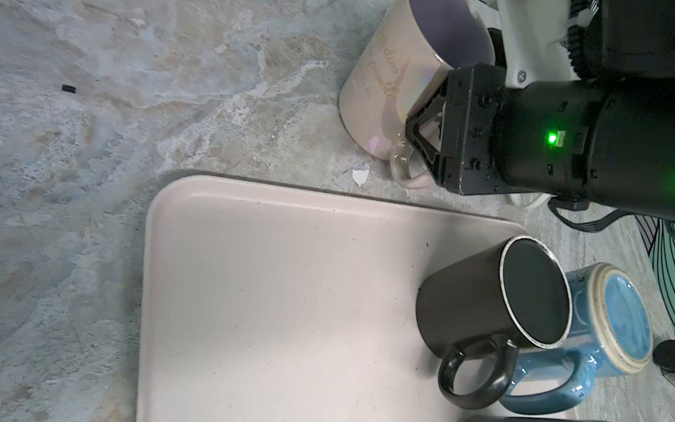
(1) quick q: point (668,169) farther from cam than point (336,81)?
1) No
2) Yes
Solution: 1
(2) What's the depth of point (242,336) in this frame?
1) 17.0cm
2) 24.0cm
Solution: 2
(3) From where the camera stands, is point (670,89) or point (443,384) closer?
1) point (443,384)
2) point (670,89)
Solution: 2
